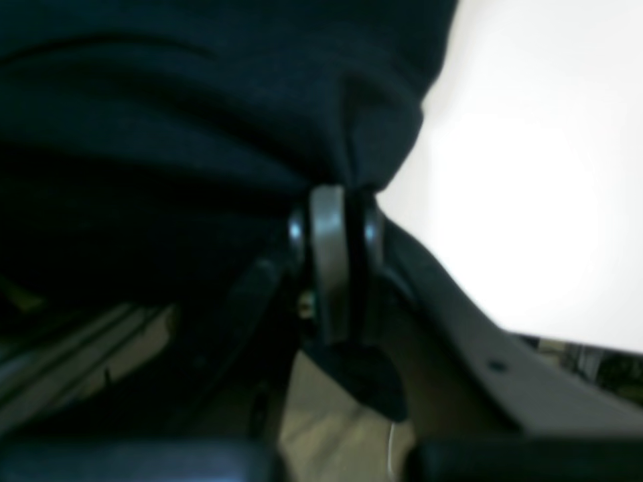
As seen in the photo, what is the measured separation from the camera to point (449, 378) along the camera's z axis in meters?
0.06

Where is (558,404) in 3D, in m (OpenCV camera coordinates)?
(0.032, 0.022, 0.047)

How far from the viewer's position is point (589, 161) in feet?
0.50

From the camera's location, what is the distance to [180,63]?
0.393ft

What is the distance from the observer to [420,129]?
145mm

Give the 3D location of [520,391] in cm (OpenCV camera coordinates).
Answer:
(2.8, 2.1, 5.0)

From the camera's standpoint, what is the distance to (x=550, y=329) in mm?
160

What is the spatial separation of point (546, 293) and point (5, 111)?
8.33 inches

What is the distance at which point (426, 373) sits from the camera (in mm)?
71

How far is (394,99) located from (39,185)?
0.12 meters

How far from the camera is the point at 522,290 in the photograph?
15.7cm

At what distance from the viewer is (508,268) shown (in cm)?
15.5

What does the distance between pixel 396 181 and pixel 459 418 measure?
0.337 feet

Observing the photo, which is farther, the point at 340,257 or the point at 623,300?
the point at 623,300

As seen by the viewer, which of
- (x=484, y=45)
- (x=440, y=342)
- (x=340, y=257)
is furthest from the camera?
(x=484, y=45)

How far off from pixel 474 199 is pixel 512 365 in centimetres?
10.7

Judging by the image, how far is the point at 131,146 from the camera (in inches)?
4.84

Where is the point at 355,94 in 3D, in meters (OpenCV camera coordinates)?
(0.012, -0.049, 0.122)

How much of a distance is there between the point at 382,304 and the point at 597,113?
140 mm

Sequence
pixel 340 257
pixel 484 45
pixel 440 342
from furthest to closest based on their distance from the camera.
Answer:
pixel 484 45 > pixel 340 257 > pixel 440 342

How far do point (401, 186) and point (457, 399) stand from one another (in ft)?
0.33

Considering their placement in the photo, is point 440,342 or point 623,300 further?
point 623,300

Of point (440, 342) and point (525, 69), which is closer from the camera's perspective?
point (440, 342)
